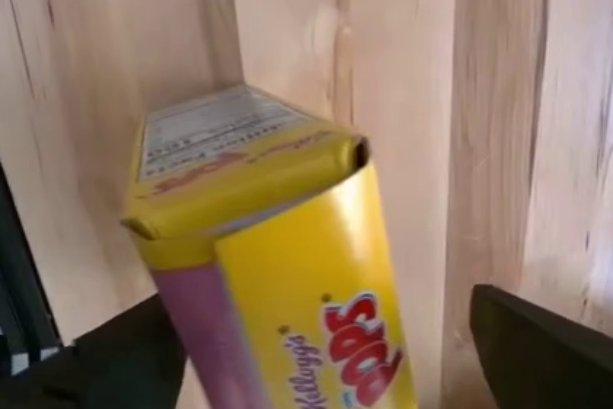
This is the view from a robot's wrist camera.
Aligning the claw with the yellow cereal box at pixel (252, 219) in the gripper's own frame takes 0.015 m to the left and 0.034 m up.
